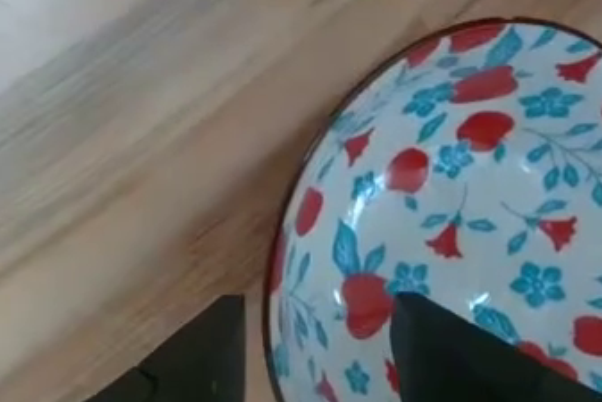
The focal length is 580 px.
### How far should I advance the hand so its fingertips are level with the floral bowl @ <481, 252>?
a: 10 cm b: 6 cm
b

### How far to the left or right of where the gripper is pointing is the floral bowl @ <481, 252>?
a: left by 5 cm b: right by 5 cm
b

